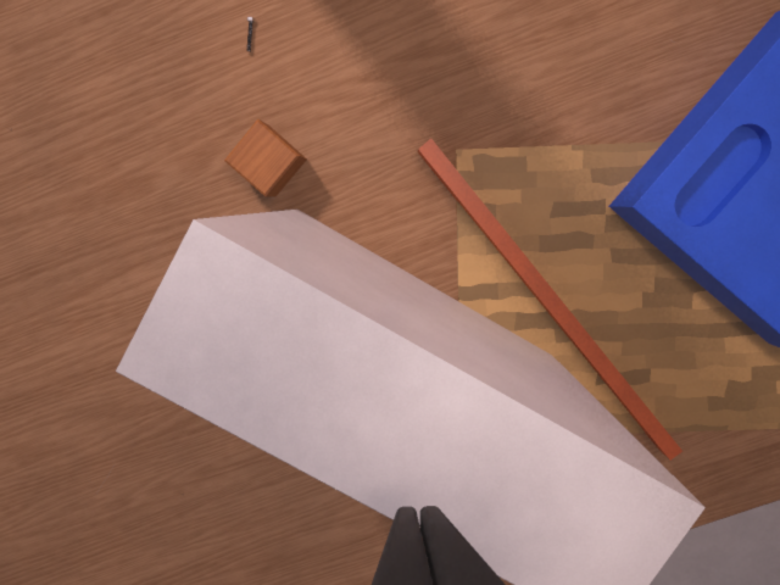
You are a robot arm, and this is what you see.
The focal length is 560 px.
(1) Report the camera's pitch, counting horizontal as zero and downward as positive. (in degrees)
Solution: 81
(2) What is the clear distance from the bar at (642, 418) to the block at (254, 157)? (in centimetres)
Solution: 7
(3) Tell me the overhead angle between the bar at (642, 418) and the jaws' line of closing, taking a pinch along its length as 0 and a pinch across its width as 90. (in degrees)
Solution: 51
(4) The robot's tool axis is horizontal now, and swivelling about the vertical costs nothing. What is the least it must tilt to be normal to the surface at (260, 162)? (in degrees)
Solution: 90
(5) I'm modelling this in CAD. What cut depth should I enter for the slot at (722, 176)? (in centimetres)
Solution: 1
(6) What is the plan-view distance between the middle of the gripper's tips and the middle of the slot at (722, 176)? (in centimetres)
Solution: 22
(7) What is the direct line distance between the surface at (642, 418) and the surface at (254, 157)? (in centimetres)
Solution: 31
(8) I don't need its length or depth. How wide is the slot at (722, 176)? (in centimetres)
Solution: 3
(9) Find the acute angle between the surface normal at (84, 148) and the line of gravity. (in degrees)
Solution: 0
